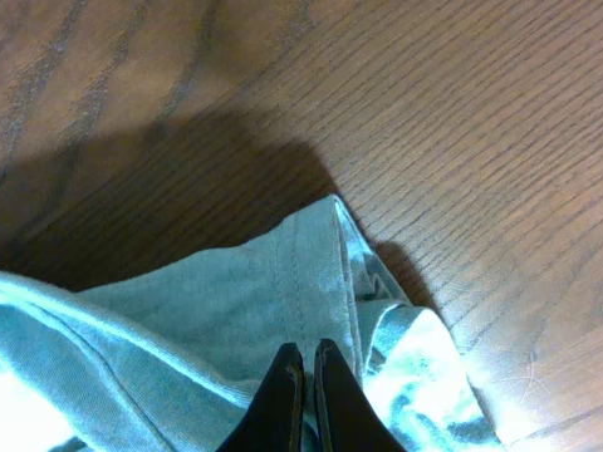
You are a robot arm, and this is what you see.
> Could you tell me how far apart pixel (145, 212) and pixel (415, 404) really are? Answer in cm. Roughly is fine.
15
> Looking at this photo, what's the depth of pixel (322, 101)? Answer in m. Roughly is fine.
0.15
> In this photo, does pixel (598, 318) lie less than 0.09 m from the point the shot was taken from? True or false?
False
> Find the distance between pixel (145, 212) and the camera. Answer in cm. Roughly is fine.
17
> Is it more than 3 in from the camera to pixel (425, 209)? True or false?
True
